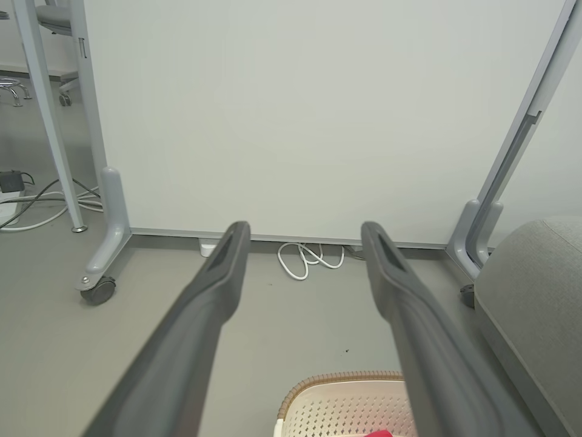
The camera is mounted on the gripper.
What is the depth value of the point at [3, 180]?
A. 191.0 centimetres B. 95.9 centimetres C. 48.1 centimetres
B.
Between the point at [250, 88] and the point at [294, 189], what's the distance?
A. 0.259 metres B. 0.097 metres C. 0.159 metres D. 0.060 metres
A.
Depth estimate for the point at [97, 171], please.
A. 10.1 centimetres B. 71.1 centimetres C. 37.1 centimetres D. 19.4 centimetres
B.
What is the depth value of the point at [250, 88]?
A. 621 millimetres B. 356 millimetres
A.
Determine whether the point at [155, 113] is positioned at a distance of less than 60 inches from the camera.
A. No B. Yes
B.
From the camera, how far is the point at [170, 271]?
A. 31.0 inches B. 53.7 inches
A.
